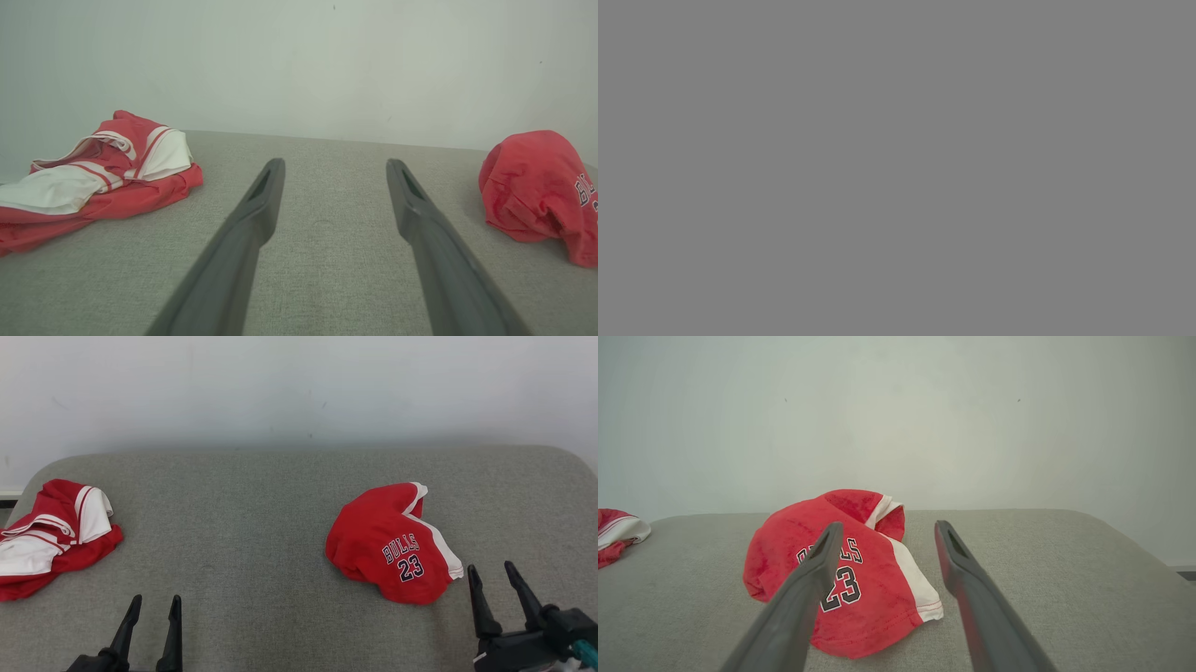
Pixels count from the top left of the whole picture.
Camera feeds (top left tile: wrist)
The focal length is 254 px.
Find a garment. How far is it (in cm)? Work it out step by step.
Location: (540, 190)
Opposite edges: (503, 139), (579, 265)
Apparent size = √((579 − 503)² + (265 − 139)²) = 147 px
True size ≈ 16.0 cm
Depth = focal length × true size ÷ apparent size = 254 × 16.0 ÷ 147 = 27.6 cm
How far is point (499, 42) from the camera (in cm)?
62.4
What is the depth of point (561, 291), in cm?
24.3
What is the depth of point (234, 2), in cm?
53.8
